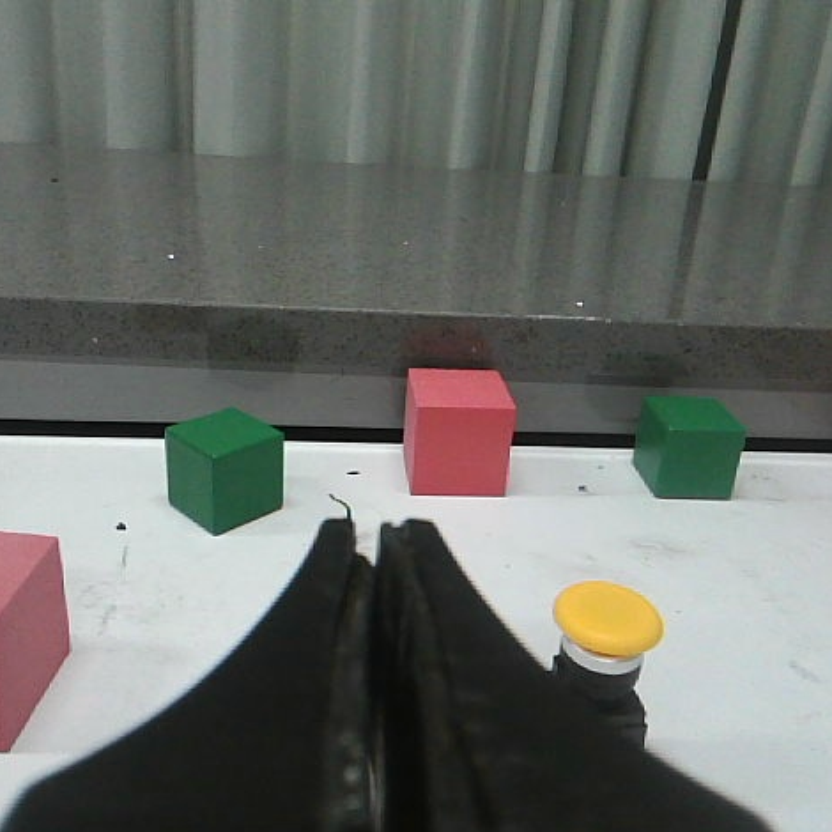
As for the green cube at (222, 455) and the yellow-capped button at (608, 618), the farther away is the green cube.
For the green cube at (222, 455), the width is six centimetres.
